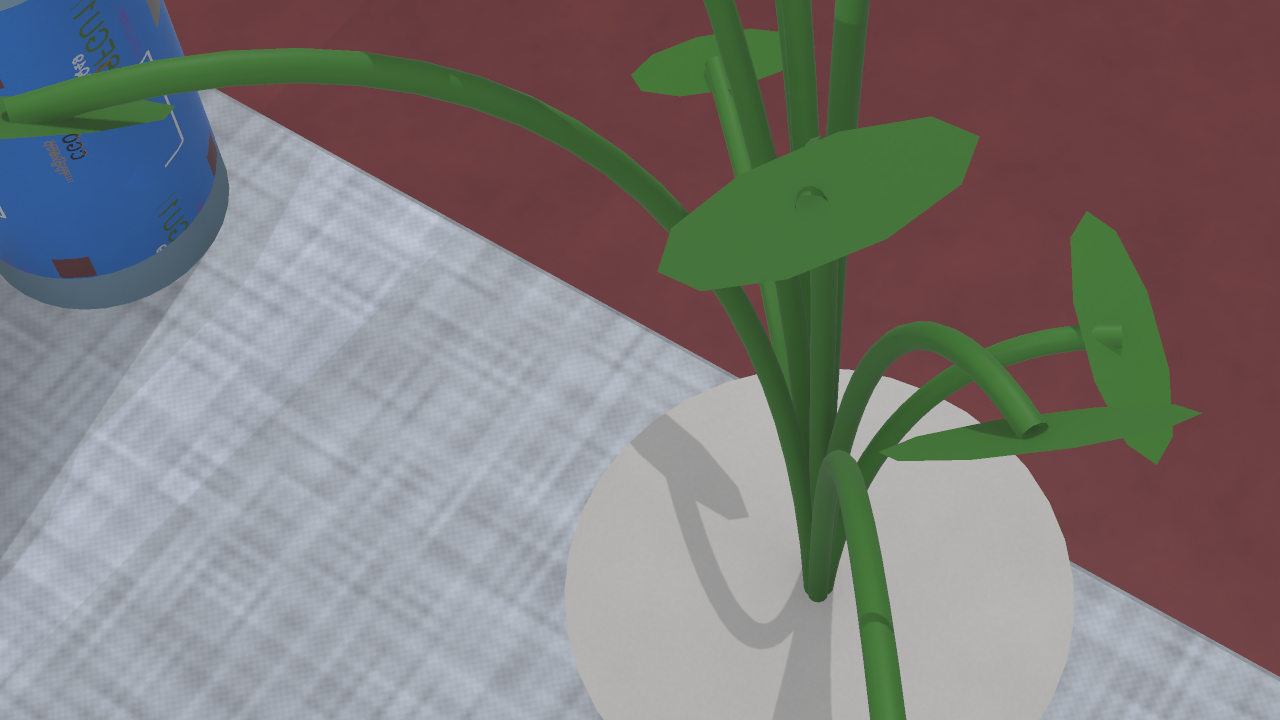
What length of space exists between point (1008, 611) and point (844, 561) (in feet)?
0.109

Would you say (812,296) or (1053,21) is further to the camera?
(1053,21)

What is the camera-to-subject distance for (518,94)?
0.265 m

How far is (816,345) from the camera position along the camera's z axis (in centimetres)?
33.1

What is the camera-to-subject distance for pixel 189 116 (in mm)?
551

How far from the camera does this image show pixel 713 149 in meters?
1.720

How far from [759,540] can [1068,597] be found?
0.061 m

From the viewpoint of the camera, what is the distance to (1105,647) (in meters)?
0.509

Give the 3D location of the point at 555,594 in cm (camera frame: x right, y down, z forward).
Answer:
(-2.0, 5.7, 52.4)

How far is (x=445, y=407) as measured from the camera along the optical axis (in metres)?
0.552

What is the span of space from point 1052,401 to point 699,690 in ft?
3.962

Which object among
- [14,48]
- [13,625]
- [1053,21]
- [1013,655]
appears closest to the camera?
[1013,655]

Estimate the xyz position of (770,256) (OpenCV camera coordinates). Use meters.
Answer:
(0.015, -0.012, 0.248)

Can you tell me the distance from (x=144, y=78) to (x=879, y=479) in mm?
230

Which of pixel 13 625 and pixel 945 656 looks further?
pixel 13 625

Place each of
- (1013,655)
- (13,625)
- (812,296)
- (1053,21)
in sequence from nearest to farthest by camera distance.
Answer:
(812,296) → (1013,655) → (13,625) → (1053,21)

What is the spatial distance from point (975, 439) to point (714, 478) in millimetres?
167

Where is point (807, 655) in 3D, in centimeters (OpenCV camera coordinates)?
(3.2, 5.7, 41.6)

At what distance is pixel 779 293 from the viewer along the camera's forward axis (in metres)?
0.336

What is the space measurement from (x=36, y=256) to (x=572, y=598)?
0.670ft

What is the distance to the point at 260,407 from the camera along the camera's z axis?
21.87 inches

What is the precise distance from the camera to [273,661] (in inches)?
20.43

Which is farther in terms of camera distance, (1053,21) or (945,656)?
(1053,21)
